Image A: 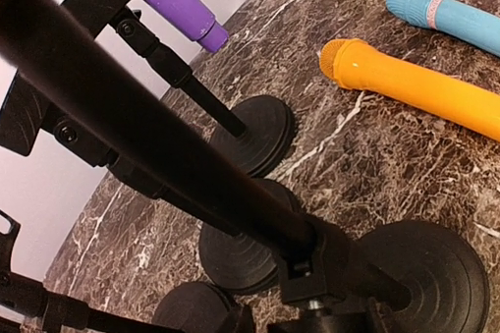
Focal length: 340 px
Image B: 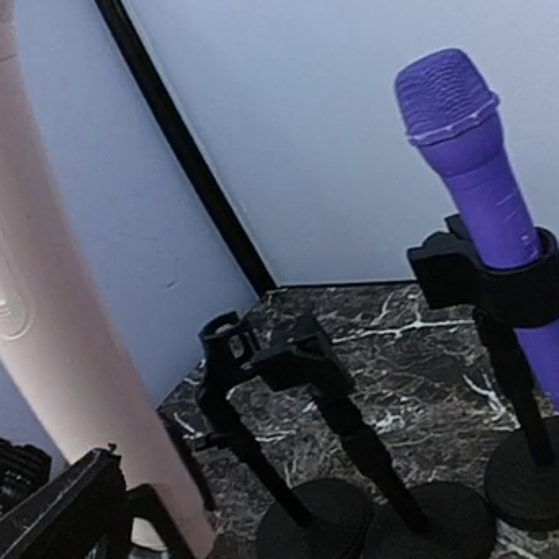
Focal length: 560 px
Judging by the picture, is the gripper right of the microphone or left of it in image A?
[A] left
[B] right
A

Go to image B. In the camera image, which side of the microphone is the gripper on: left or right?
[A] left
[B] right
A

